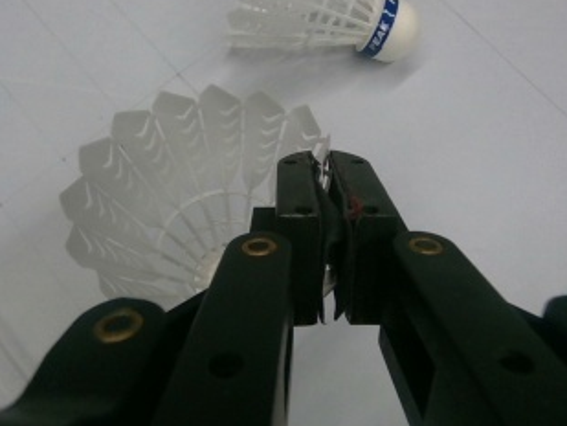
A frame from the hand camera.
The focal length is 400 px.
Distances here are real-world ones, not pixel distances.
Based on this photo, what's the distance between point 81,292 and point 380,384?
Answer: 4.8 inches
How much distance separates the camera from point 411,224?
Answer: 6.5 inches
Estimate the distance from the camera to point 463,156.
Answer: 6.8 inches
